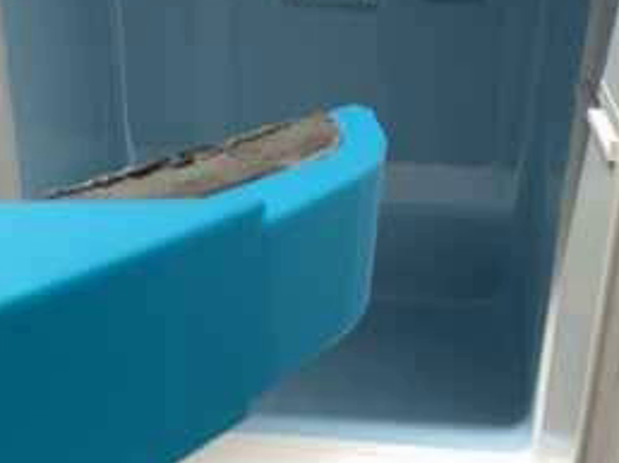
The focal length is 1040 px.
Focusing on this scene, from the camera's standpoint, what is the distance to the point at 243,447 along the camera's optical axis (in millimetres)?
425

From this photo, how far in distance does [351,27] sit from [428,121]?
5.7 centimetres

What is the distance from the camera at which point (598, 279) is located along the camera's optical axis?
0.302 m

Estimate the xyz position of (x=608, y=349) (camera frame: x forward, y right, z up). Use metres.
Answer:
(0.304, 0.088, -0.035)

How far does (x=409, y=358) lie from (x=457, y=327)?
0.118 ft

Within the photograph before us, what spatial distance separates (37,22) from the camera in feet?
1.344

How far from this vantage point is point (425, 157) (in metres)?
0.503

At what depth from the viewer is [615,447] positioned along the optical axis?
316 millimetres

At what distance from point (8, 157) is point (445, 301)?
0.236 meters

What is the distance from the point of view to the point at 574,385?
0.332 meters

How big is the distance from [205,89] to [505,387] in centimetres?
19.8

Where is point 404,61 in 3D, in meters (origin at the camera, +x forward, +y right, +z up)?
(0.486, 0.044, 0.079)

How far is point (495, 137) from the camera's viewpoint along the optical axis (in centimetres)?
49.5

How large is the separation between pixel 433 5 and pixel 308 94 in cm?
7.1

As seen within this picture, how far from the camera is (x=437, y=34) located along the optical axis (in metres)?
0.479

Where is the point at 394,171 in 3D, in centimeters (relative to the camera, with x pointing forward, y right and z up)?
(50.8, 4.2, 2.9)

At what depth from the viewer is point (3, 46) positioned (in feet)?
1.241
